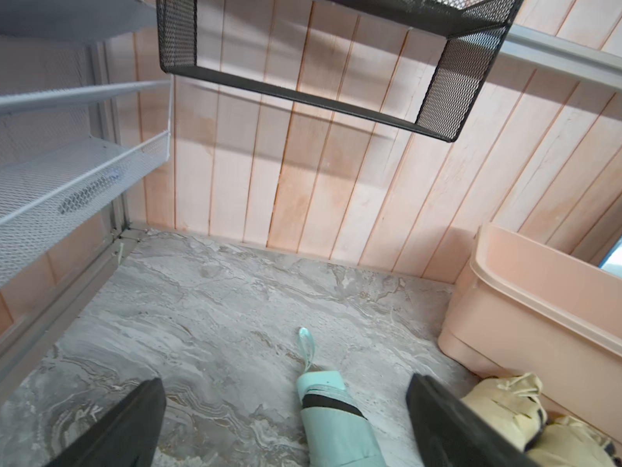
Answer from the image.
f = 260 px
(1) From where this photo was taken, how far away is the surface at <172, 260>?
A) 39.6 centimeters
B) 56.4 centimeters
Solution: A
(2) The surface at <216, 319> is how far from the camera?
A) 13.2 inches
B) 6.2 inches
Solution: A
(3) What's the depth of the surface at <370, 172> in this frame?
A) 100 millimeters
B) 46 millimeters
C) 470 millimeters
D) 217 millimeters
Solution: C
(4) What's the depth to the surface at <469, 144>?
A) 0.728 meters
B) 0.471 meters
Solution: B
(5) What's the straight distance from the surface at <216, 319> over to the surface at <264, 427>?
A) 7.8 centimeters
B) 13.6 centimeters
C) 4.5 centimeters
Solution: B
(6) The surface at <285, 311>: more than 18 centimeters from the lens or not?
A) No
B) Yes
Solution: B
